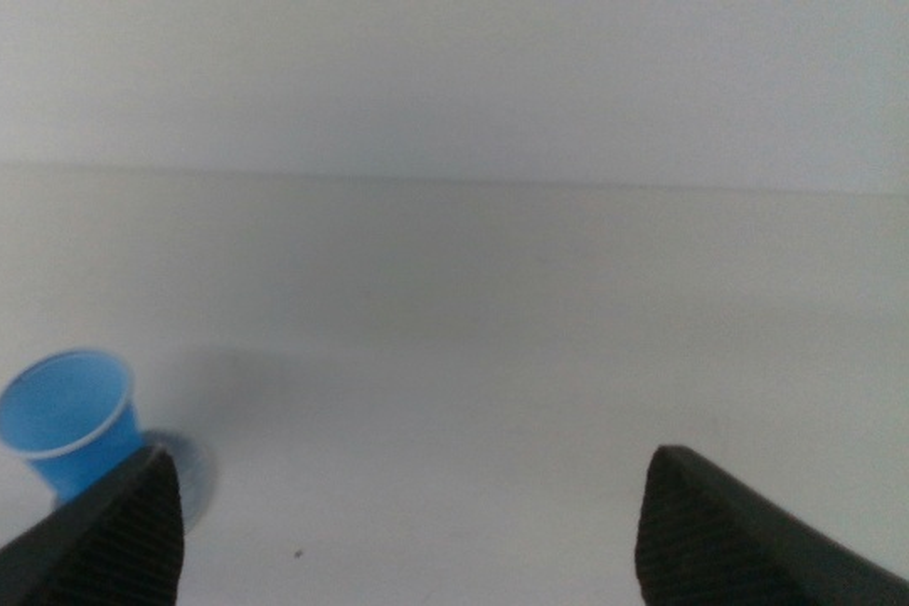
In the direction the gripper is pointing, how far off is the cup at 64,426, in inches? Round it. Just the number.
10
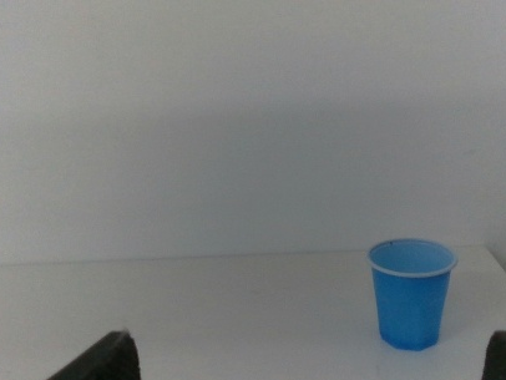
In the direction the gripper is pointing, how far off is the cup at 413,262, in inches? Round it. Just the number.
13
